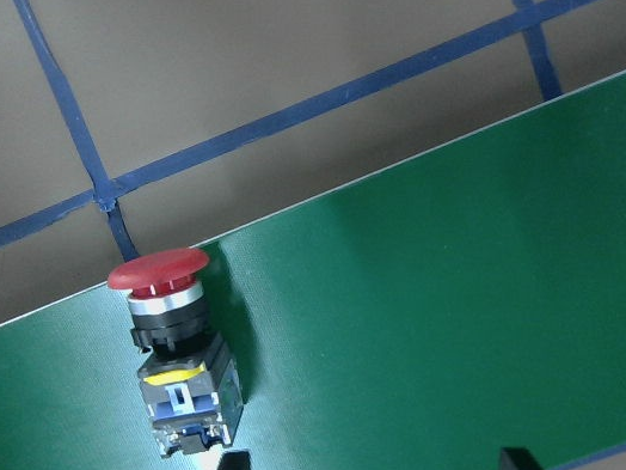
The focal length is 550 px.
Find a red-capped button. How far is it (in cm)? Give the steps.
Position in the image: (160, 273)
Edges: (109, 285), (208, 263)
Size in pixels = sqrt((208 - 109)**2 + (285 - 263)**2) = 101 px
Real size ~ 3.9 cm
Depth = focal length * real size / size in pixels = 550 * 3.9 / 101 = 21.2 cm
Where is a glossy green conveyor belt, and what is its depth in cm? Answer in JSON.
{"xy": [503, 290], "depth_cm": 23.4}
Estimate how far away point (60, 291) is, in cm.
31.3
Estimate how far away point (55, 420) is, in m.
0.25
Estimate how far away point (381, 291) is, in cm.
23.6
